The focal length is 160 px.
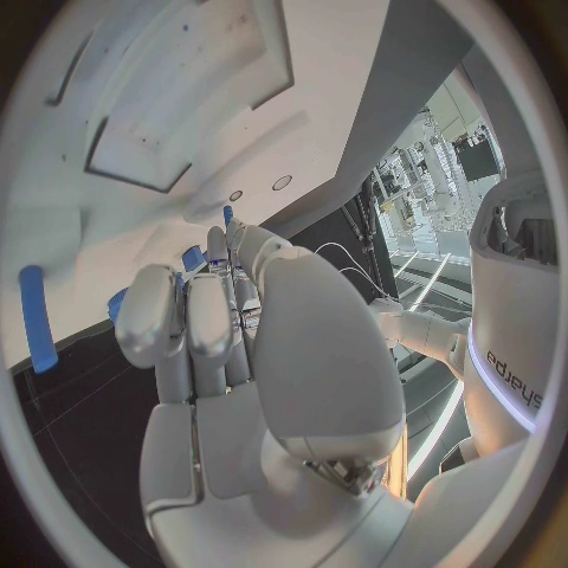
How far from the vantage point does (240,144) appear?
7.6cm

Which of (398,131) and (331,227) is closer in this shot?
(398,131)

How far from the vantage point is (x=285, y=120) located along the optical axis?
7.7cm

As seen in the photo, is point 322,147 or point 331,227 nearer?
point 322,147

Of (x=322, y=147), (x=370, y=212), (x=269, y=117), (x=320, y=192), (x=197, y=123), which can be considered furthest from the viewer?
(x=370, y=212)

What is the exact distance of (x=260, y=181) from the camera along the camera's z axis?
129mm

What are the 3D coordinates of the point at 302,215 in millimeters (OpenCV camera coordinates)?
(60, -137, 388)

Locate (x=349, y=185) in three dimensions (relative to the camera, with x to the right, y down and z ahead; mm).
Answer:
(170, -189, 334)

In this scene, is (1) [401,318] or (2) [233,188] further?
(1) [401,318]

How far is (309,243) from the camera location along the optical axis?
0.654 m

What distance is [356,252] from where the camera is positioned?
659 mm

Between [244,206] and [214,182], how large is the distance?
0.208ft

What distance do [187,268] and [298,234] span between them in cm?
54.6

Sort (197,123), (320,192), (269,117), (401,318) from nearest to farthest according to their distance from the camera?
(197,123) < (269,117) < (320,192) < (401,318)

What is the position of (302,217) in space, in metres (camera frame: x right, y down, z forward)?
(0.062, -0.141, 0.406)

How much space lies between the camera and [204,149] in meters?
0.063

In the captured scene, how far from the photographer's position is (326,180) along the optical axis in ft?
0.743

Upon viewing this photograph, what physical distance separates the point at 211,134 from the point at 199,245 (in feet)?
0.469

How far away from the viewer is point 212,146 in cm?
6.4

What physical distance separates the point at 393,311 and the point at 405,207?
10.580 ft

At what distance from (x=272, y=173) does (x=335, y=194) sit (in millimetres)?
291

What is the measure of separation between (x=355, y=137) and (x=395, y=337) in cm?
44.5

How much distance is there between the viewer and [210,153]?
6.8 centimetres
